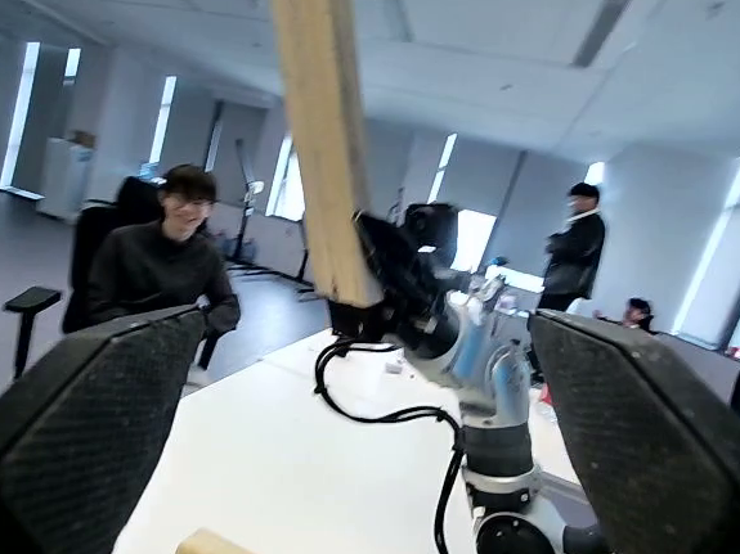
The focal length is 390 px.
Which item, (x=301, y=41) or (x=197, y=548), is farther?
(x=197, y=548)

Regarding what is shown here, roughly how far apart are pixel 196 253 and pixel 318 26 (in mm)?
1224

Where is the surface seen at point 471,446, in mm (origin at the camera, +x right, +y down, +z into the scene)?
(100, 166, 371)

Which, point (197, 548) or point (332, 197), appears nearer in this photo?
point (332, 197)

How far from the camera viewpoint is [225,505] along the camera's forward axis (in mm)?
524

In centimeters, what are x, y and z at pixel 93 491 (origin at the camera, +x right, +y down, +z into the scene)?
(-4.1, 3.2, 5.7)

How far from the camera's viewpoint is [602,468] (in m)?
0.065

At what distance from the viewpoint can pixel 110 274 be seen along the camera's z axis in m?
1.231

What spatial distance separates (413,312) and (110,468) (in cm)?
25.7

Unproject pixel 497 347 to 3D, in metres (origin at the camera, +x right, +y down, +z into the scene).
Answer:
(0.117, 0.065, 0.353)

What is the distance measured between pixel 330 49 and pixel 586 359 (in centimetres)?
27.0

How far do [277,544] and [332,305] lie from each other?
37.8 centimetres

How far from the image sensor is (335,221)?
0.285 m

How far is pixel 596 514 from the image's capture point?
0.067m

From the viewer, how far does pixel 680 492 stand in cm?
4.8

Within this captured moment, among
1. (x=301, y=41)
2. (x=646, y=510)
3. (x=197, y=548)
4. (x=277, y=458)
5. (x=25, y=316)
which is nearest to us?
(x=646, y=510)

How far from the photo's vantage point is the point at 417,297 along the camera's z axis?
0.987ft

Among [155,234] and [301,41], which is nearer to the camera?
[301,41]

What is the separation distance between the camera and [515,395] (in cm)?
36.1

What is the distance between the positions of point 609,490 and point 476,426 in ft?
1.079

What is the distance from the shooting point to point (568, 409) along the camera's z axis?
78 mm

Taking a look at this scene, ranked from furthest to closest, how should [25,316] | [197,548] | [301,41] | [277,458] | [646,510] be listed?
[25,316]
[277,458]
[197,548]
[301,41]
[646,510]

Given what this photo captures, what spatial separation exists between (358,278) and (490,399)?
0.179m
